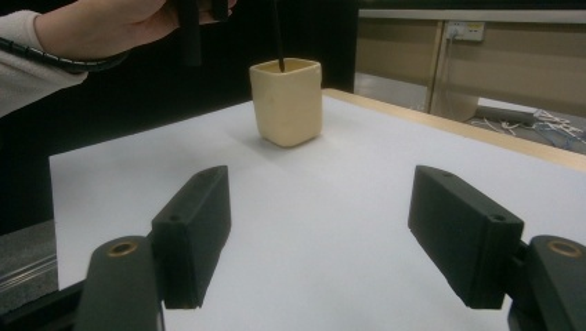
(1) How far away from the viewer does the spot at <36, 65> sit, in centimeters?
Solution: 32.3 cm.
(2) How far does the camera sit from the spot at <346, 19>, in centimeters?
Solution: 130.2 cm.
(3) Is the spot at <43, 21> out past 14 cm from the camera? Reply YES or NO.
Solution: YES.
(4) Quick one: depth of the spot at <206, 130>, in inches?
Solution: 20.7 in.
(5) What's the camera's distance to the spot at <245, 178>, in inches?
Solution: 15.1 in.
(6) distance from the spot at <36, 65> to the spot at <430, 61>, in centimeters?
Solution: 180.2 cm.
